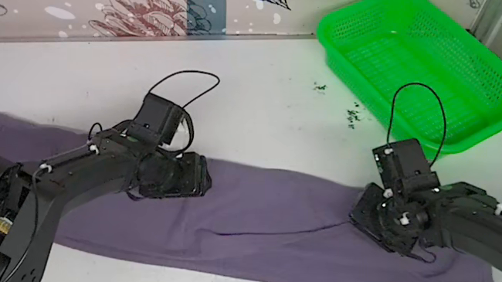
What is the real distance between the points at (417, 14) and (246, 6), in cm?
36.2
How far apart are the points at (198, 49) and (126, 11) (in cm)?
18.3
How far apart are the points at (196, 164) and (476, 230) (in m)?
0.408
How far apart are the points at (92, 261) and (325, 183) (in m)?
0.430
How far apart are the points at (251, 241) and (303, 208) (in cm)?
11.9
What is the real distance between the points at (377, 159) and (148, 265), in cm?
40.2
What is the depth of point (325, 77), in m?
1.186
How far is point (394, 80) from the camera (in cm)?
116.5
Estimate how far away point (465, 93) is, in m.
1.129
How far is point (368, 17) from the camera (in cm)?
119.9
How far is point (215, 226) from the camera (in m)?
0.930
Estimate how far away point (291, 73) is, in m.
1.220
